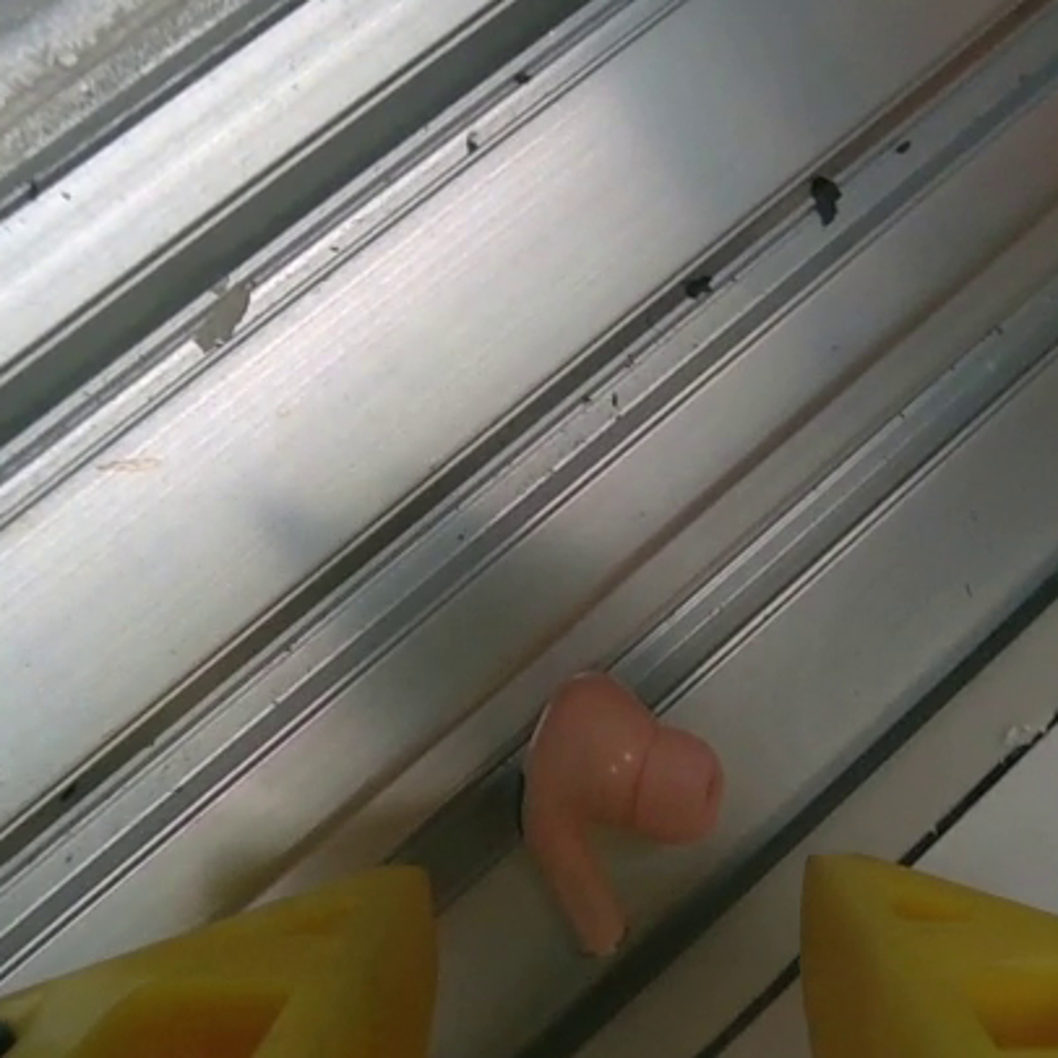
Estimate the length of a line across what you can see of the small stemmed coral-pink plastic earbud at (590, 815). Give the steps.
Real size ≈ 1.9 cm
Endpoints: (543, 874), (662, 726)
Size in the image = √((662 − 543)² + (874 − 726)²) = 190 px
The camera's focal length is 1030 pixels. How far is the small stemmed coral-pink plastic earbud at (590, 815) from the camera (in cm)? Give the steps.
Distance = focal length × real size ÷ size in the image = 1030 × 1.9 ÷ 190 = 10.3 cm
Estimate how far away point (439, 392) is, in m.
0.10
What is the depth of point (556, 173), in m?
0.10
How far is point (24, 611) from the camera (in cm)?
9.0
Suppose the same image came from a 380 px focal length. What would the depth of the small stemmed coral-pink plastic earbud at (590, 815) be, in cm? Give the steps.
Distance = focal length × real size ÷ size in the image = 380 × 1.9 ÷ 190 = 3.8 cm
